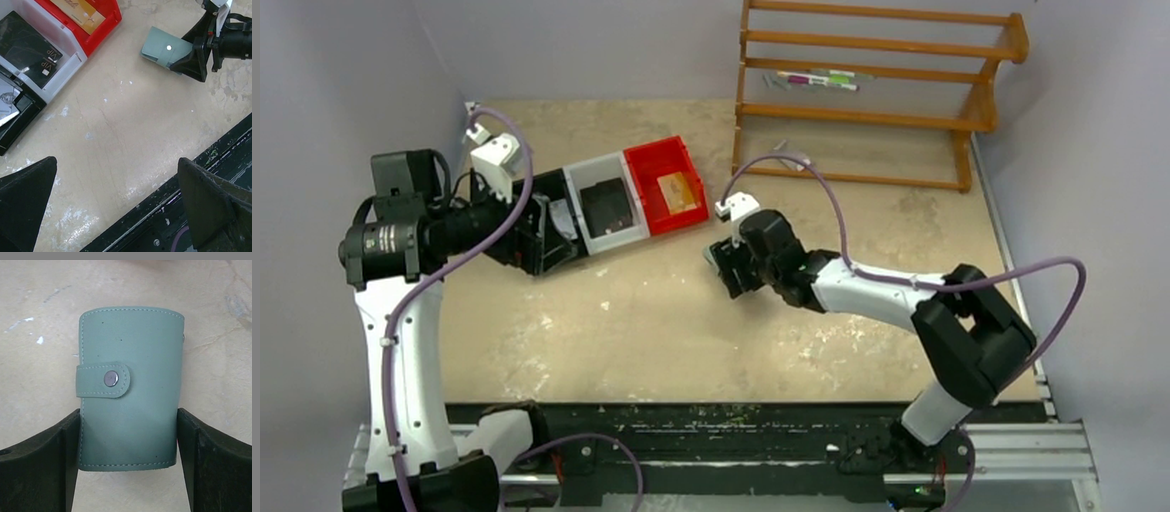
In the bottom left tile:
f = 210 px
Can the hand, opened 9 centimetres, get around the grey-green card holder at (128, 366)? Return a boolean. True
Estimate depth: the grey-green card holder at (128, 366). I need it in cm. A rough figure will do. Approx. 12 centimetres.
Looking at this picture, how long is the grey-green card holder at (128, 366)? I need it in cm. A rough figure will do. Approx. 10 centimetres.
